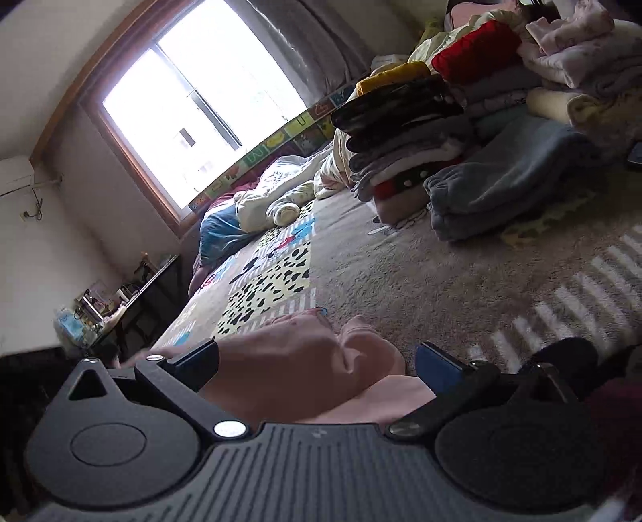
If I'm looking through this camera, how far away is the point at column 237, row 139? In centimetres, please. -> 186 centimeters
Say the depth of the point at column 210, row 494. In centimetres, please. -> 4 centimeters
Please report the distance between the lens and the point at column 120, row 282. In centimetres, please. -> 215 centimeters
